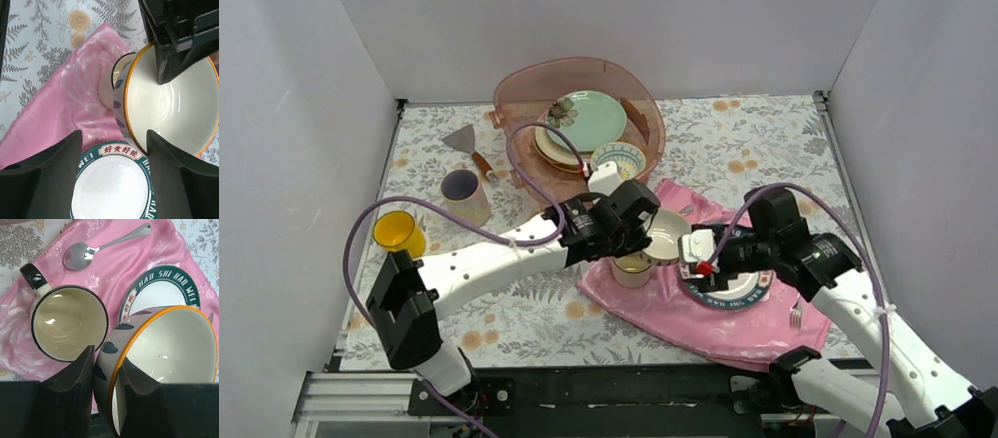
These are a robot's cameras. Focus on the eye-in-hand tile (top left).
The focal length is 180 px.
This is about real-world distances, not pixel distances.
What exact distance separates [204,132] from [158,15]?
126 mm

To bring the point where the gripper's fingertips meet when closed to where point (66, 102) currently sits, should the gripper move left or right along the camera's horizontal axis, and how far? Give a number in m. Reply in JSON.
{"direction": "left", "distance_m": 0.074}

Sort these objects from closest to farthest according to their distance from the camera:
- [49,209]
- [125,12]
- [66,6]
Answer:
[49,209]
[66,6]
[125,12]

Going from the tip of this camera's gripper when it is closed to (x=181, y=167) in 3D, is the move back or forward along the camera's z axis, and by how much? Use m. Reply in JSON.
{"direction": "back", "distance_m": 0.077}

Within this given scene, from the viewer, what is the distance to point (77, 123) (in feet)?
1.001

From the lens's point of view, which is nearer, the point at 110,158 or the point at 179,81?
the point at 179,81

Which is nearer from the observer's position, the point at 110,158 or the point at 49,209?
the point at 49,209

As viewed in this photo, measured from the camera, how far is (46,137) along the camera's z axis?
28.4cm

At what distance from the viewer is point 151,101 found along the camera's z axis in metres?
0.189

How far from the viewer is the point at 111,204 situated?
31.9 cm

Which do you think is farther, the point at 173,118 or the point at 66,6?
the point at 66,6

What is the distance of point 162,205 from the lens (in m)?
0.095

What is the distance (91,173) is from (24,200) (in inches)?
10.41

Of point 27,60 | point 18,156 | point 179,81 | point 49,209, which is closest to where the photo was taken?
point 49,209

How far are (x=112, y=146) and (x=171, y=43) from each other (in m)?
0.229

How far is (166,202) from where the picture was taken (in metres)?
0.088

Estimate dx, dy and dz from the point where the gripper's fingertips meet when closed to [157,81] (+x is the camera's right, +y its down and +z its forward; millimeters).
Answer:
(46, -49, 35)

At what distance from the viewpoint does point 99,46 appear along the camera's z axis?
12.68 inches

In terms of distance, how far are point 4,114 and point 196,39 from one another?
281 mm

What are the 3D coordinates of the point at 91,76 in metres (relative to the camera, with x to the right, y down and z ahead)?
(-0.032, -0.058, 0.321)

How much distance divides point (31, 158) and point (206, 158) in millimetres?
432

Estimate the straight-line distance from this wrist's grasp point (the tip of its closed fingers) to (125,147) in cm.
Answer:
18.4

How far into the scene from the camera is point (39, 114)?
0.893 ft

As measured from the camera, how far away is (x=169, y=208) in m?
0.082

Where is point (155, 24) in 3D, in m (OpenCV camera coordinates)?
(0.030, -0.054, 0.113)

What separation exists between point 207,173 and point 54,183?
0.064m

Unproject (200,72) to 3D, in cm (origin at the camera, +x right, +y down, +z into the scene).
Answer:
(9.3, -3.8, 18.0)
